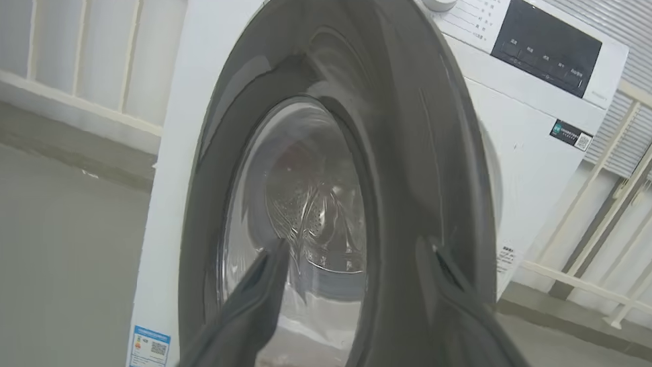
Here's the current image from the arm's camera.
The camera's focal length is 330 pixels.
The spot at (162, 326) sits deeper in the scene than the spot at (553, 153), by 0.116 meters.
The spot at (97, 327) sits deeper in the scene than the spot at (518, 245), by 0.195 meters.
The spot at (640, 146) sits deeper in the scene than the spot at (557, 48), by 0.818 meters.
The distance from the camera to the spot at (111, 38) is 1.100 meters.
Measured in 3D, the distance from the spot at (162, 326) to the spot at (557, 48) is 0.738 meters.
